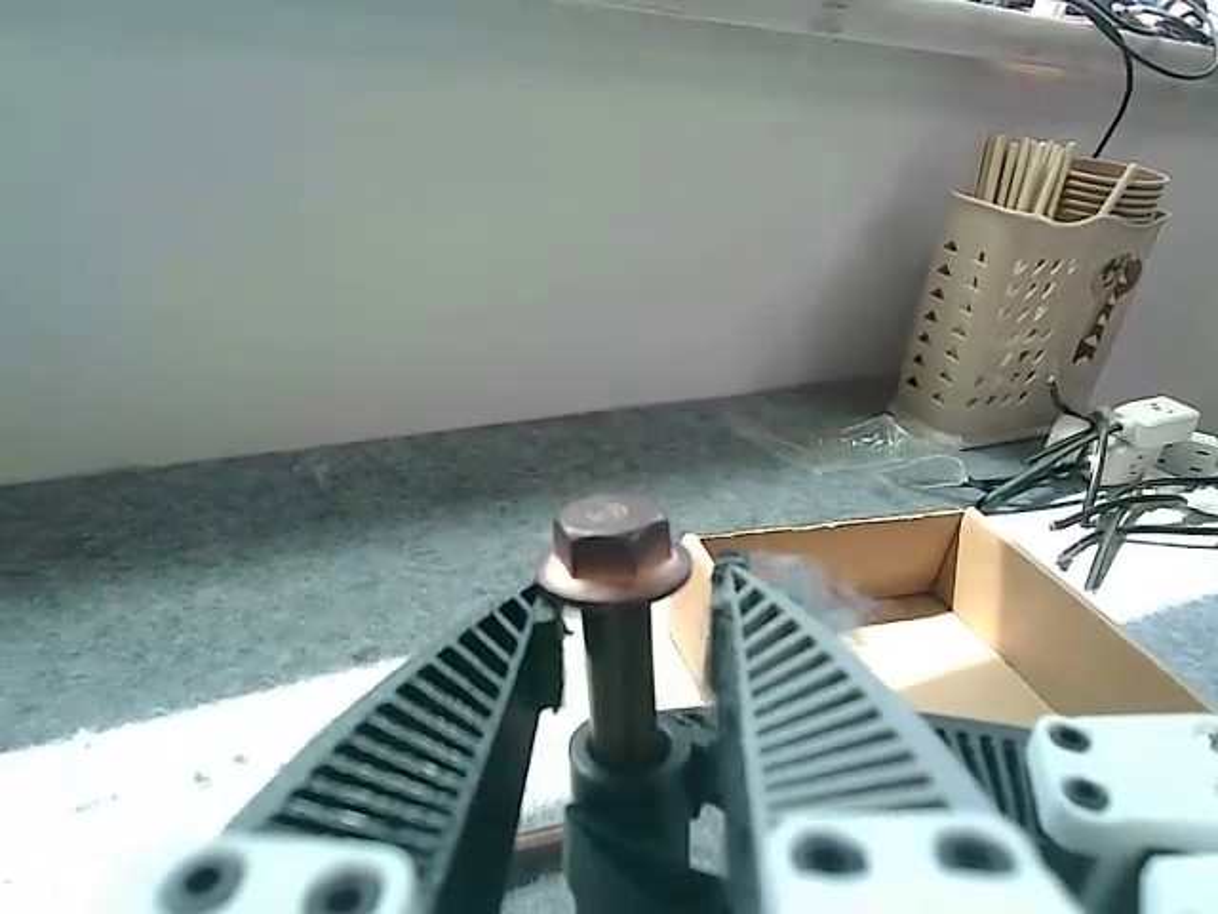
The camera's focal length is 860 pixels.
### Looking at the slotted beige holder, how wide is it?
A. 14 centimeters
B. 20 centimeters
A. 14 centimeters

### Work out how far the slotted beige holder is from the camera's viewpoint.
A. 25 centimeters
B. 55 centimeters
B. 55 centimeters

